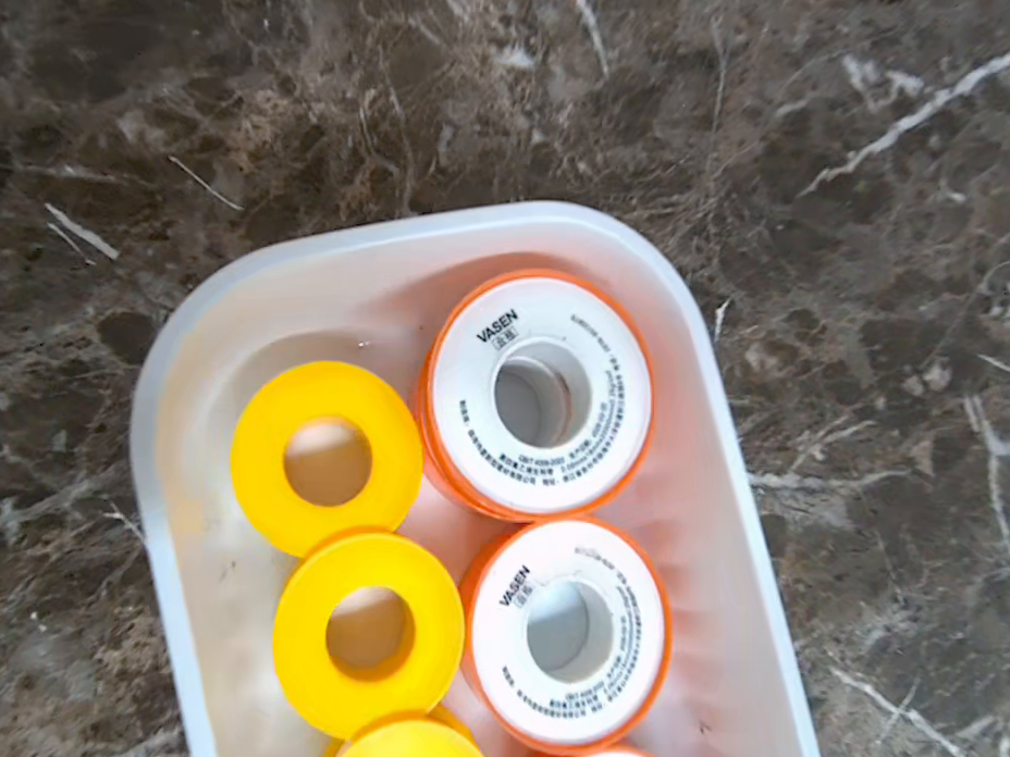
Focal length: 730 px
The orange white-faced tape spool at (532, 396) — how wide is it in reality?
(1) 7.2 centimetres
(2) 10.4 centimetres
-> 1
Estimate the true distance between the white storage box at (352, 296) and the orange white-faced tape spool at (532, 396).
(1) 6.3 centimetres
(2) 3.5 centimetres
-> 1
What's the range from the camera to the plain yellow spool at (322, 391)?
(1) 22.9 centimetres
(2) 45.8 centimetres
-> 1
